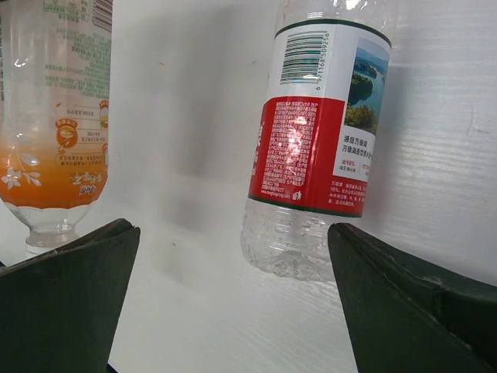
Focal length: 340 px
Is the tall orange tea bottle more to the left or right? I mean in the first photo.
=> Left.
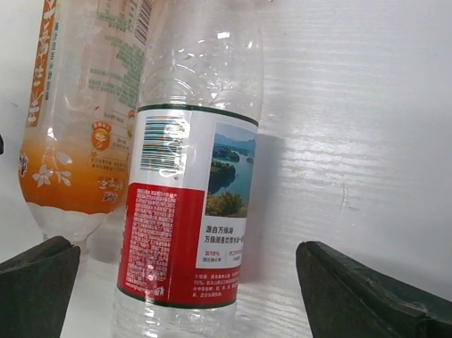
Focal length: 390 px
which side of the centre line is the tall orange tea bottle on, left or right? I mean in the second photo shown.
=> Left.
